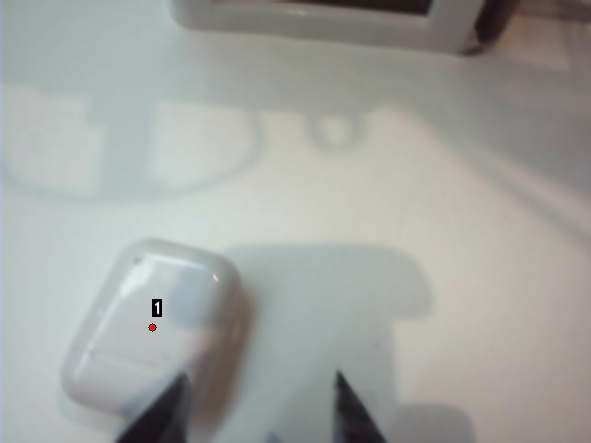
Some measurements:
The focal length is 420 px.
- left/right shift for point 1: Left by 3cm
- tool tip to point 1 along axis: 3cm
